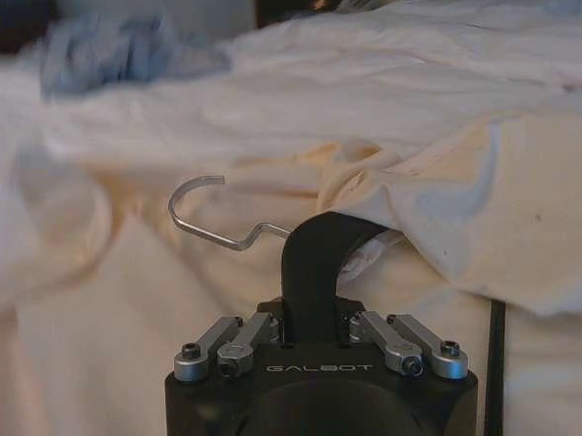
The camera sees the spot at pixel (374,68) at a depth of 776 mm.
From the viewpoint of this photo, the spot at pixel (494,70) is 715 mm away.
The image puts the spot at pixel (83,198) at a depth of 281 mm.
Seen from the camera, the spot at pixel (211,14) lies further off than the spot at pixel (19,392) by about 3056 mm.
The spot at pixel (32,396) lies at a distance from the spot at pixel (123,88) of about 691 mm.
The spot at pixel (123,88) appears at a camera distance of 744 mm.
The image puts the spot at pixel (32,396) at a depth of 175 mm.
